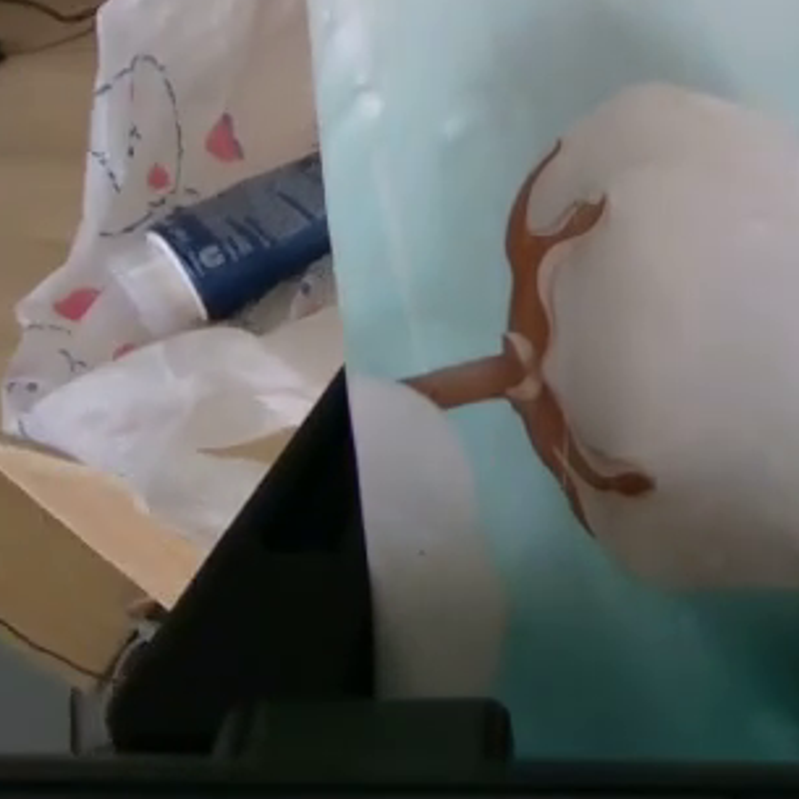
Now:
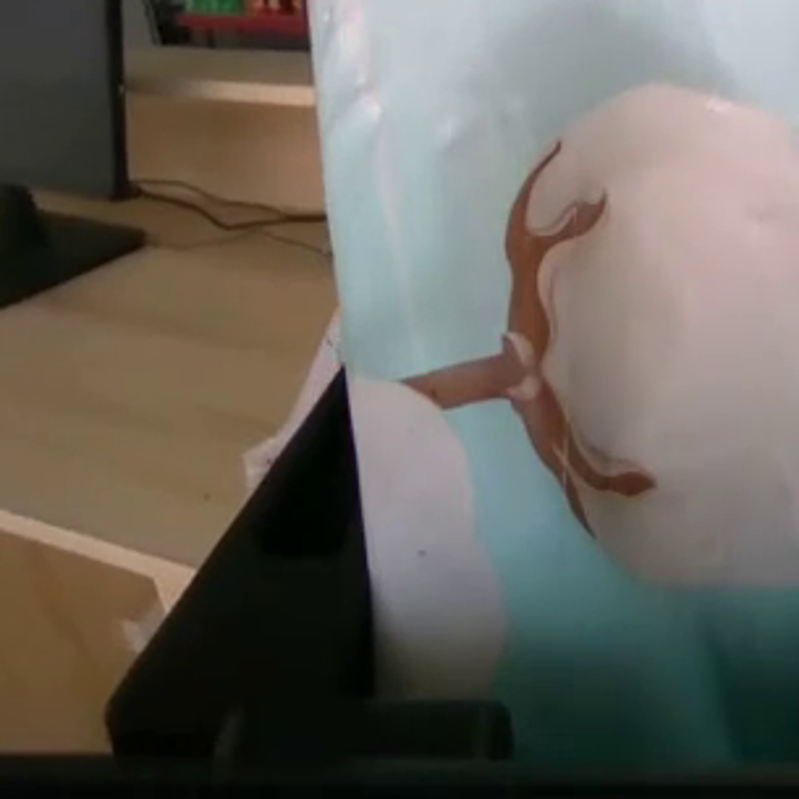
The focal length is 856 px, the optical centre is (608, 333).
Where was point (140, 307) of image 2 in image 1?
out of view
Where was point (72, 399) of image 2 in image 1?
out of view
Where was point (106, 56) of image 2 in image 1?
out of view
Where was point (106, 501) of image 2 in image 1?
out of view
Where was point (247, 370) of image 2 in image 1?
[75, 189]
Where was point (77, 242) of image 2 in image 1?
out of view
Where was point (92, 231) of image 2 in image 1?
out of view
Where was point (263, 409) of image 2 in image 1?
[82, 234]
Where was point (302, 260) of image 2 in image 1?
hidden
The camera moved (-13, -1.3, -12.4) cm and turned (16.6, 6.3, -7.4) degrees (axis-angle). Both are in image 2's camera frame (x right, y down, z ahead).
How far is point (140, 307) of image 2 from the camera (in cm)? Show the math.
Same point in image 1: out of view, so can't triangulate
Estimated depth: about 75.3 cm
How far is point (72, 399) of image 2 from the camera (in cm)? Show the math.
Same point in image 1: out of view, so can't triangulate
Estimated depth: about 63.3 cm
